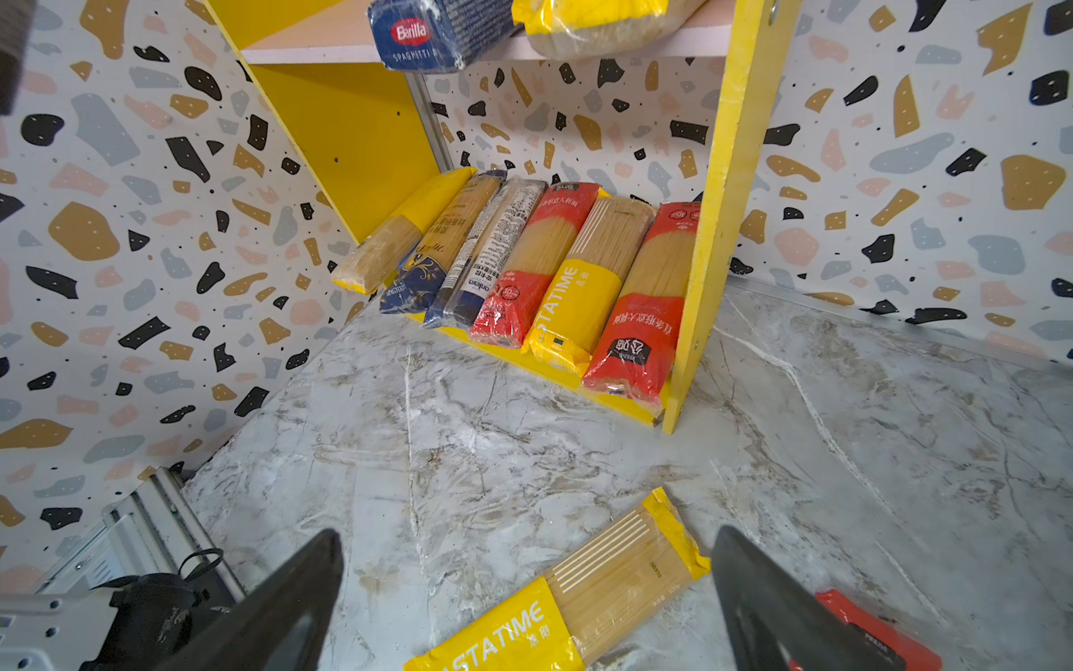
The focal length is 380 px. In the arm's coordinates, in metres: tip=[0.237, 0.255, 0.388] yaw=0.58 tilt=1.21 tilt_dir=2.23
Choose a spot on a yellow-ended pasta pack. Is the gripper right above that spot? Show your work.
Yellow-ended pasta pack: pixel (579, 609)
Spot straight below the gripper: (601, 652)
Error right in the picture ≈ -0.017 m
Error up in the picture ≈ 0.032 m
Picture right, in the arm's axes = (cos(yaw), sin(yaw)) = (cos(0.58), sin(0.58)) = (0.836, 0.548)
Picture up, in the arm's axes = (-sin(yaw), cos(yaw)) = (-0.548, 0.836)
Move = error right * picture right + error up * picture up = -0.017 * (0.836, 0.548) + 0.032 * (-0.548, 0.836) = (-0.032, 0.017) m
Target = tip + move = (0.237, 0.255) + (-0.032, 0.017) = (0.205, 0.272) m
Distance to move = sqrt((-0.032)^2 + 0.017^2) = 0.036 m
Lined up (within 0.02 m)? 0.036 >= 0.02, so no
